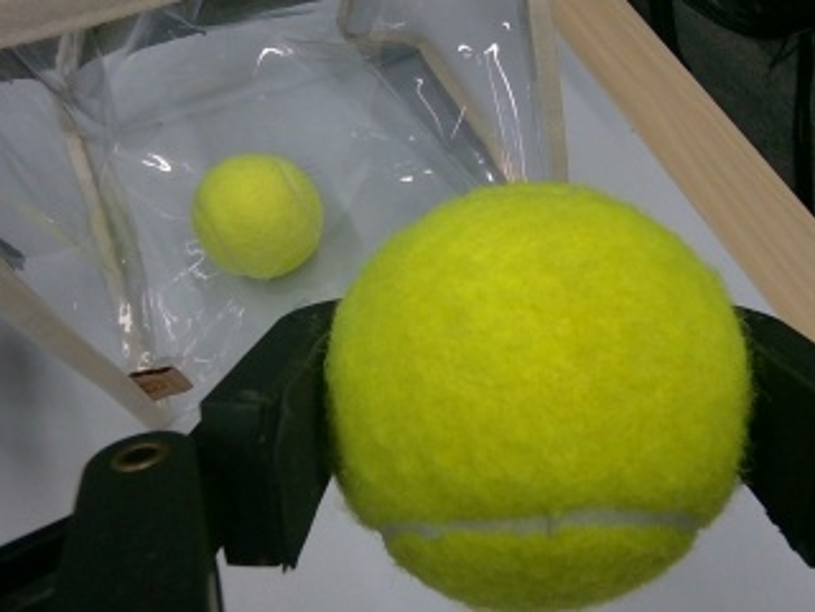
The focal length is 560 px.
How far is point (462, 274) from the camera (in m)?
0.074
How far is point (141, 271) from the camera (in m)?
0.320
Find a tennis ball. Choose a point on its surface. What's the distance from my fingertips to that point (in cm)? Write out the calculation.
Where the fingertips would meet: pixel (521, 337), depth: about 11.2 cm
Tennis ball: pixel (536, 363), depth: about 6.7 cm
Ahead = object depth - fingertip depth = 6.7 - 11.2 = -4.5 cm
Right of the fingertips: about -0.2 cm
Down from the fingertips: about 0.0 cm
Straight-line distance = sqrt(ahead^2 + right^2 + down^2) = sqrt((-4.5)^2 + (-0.2)^2 + 0.0^2) = 4.5 cm
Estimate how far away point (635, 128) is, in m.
0.429
